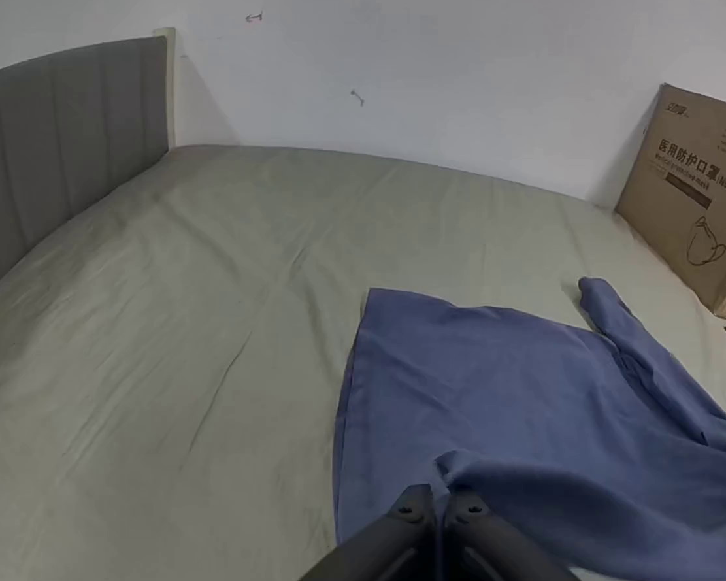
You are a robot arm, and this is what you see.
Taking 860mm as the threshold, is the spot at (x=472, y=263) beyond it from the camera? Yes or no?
no
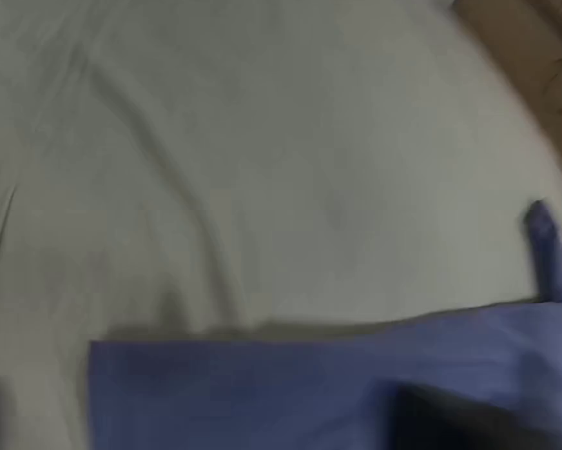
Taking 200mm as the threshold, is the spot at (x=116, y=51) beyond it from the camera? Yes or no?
yes
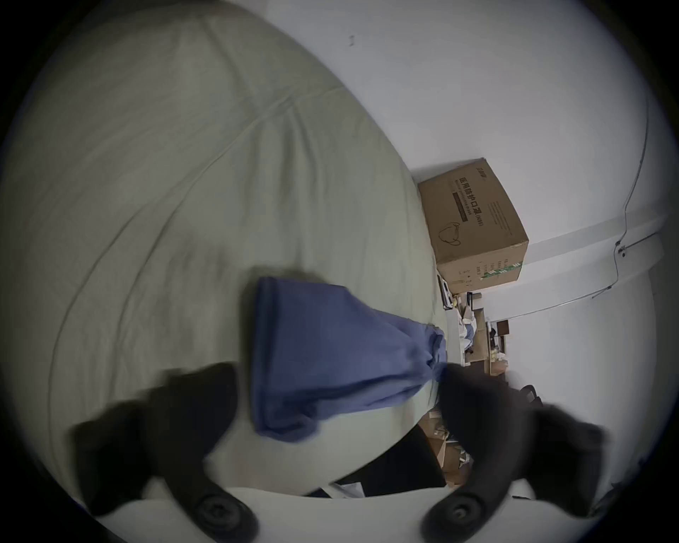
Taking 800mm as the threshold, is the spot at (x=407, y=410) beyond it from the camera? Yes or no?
no
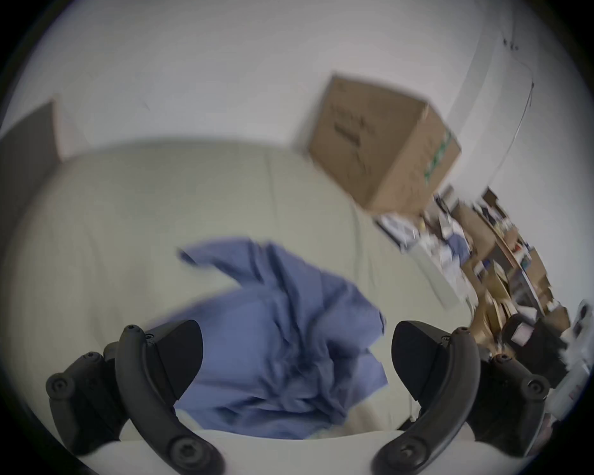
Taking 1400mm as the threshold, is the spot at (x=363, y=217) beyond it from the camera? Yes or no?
no
